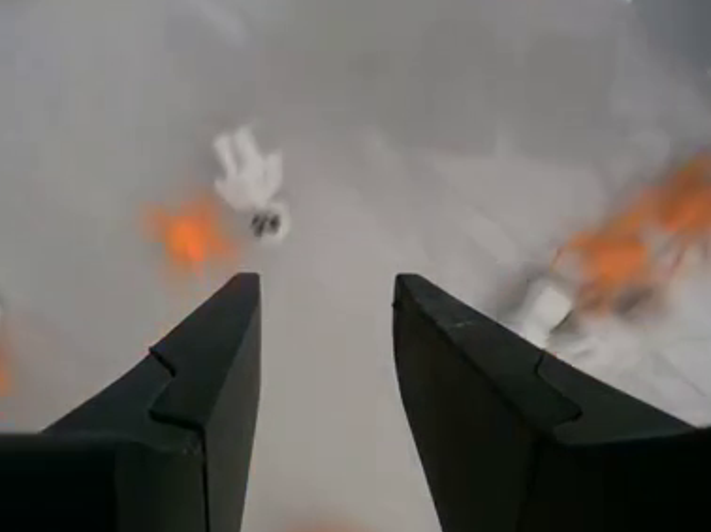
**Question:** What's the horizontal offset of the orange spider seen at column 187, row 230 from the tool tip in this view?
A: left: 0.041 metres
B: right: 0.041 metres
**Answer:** A

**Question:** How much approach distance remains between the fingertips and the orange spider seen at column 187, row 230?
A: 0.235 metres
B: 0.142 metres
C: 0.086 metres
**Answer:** C

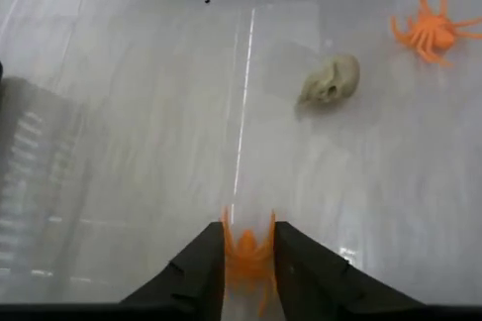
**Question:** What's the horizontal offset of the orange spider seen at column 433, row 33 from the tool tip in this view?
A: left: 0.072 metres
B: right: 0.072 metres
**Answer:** B

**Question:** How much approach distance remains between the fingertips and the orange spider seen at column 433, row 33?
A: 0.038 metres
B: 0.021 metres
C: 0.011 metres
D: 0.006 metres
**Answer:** A

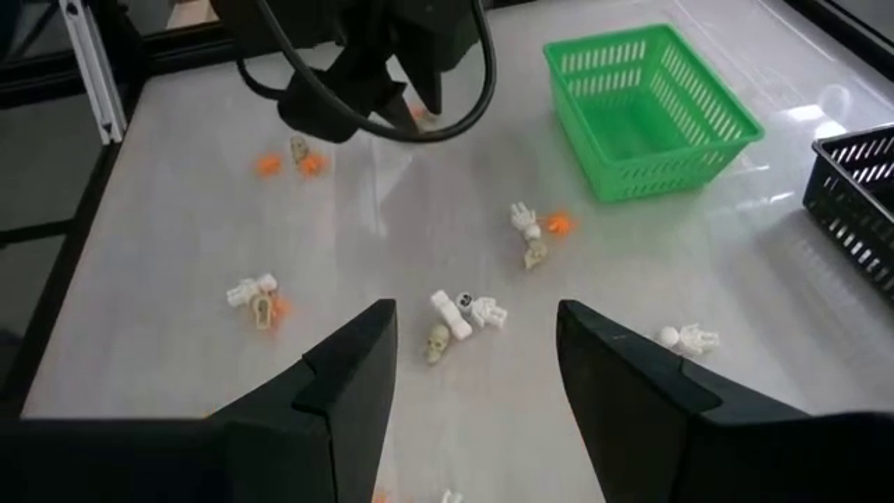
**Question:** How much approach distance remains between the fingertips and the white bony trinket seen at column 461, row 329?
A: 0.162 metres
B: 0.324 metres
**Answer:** A

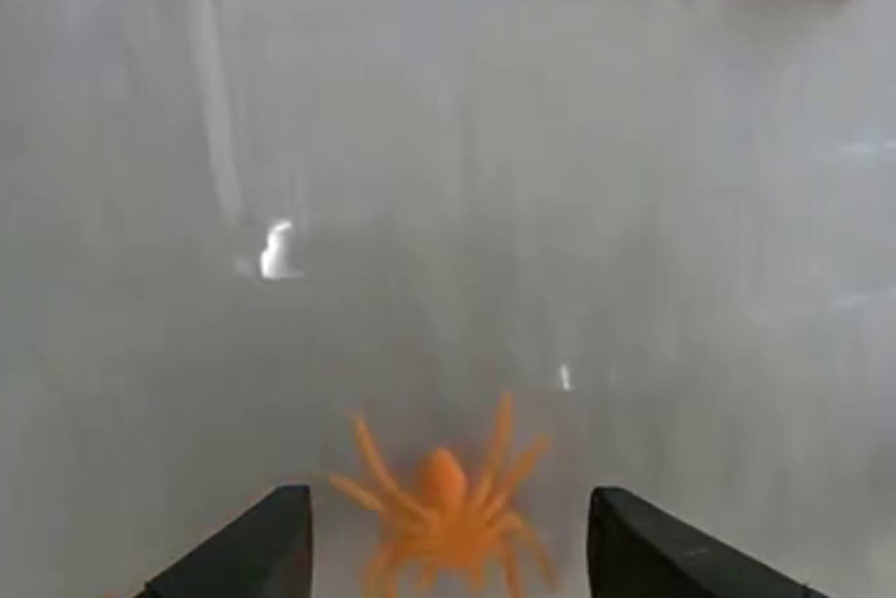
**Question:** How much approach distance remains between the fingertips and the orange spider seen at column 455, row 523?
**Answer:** 0.006 metres

